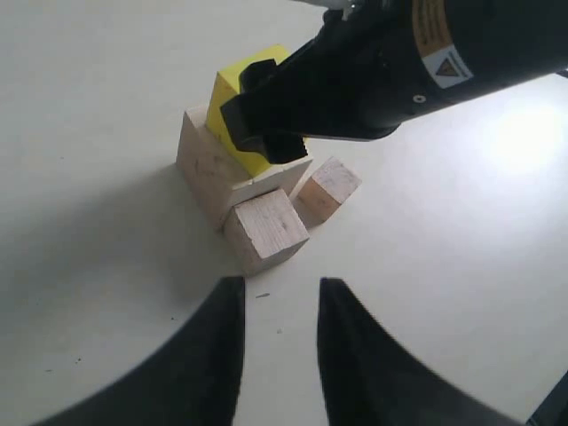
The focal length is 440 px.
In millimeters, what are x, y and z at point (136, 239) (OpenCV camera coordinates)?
(-124, 40, 372)

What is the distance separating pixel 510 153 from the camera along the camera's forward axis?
0.564m

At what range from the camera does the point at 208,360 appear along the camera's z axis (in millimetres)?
76

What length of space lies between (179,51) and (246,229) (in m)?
0.241

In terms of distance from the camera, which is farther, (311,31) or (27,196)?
(311,31)

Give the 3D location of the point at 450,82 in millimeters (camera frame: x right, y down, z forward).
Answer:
(63, -41, 166)

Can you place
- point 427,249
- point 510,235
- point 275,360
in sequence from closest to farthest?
point 275,360
point 427,249
point 510,235

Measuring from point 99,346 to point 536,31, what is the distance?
1.083 feet

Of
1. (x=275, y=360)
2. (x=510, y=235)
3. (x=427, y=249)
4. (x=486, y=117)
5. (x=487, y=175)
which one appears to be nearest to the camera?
(x=275, y=360)

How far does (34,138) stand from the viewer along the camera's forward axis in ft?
1.272

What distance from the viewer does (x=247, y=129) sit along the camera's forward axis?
0.256 meters

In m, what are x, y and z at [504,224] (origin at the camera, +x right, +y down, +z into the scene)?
(0.254, 0.036, 0.503)

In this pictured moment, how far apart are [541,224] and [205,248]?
1.305 ft

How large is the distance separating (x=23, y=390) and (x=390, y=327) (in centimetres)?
29.4

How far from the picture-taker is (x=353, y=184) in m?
0.416

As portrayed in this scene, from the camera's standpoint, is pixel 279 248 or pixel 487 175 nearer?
pixel 279 248

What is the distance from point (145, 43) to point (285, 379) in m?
0.367

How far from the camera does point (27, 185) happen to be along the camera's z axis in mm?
367

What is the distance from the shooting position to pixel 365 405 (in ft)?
0.222

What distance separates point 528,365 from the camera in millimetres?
426

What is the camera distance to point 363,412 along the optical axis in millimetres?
69

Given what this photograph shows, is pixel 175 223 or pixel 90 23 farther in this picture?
pixel 90 23

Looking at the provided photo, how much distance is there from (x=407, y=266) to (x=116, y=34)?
0.389m
